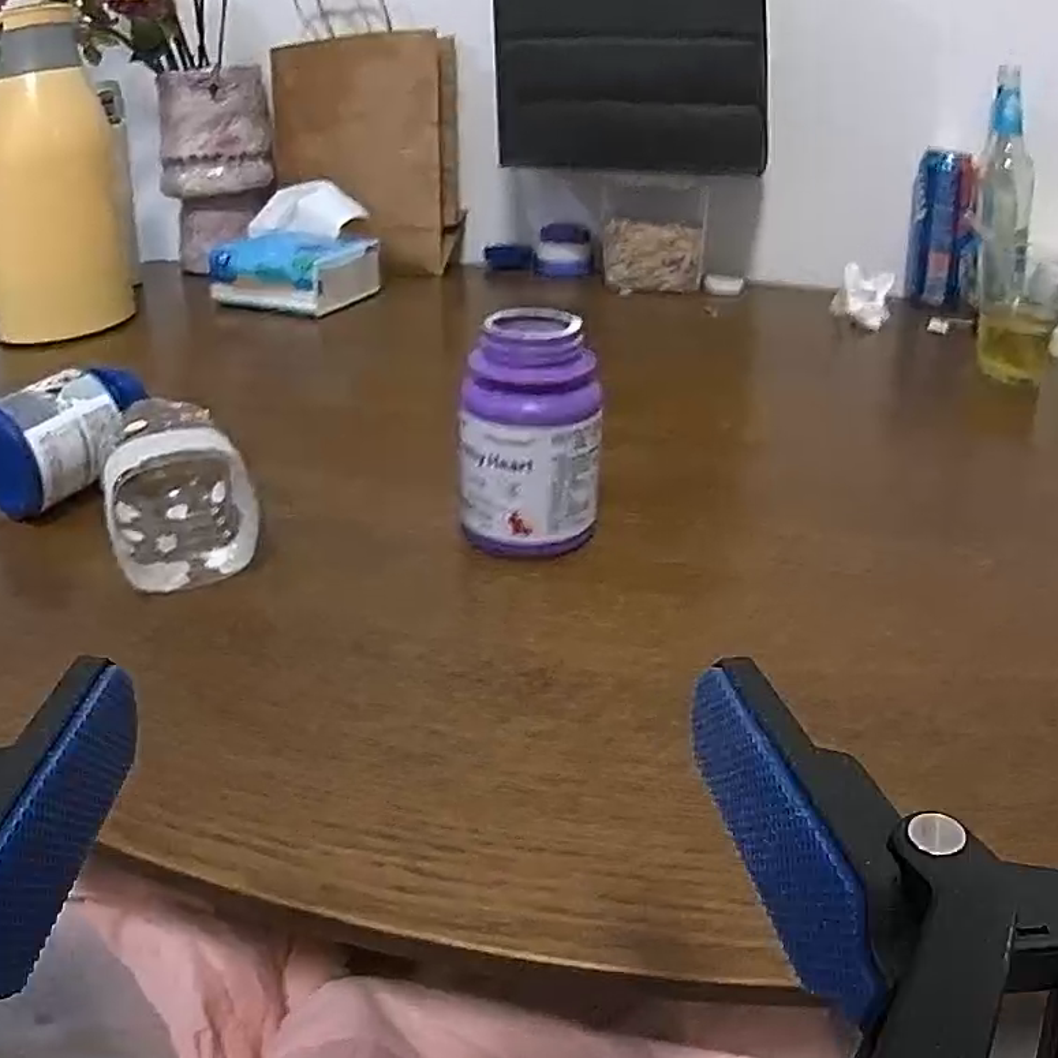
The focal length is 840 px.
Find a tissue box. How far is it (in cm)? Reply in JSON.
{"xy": [302, 275], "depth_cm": 72.4}
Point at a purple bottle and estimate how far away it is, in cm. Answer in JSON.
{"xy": [530, 399], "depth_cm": 34.0}
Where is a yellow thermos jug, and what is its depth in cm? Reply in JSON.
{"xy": [44, 159], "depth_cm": 64.6}
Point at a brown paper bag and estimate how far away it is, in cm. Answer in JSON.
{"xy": [362, 103], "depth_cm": 84.4}
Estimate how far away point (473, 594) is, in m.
0.343
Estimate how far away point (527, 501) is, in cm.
35.2
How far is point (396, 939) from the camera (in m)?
0.196
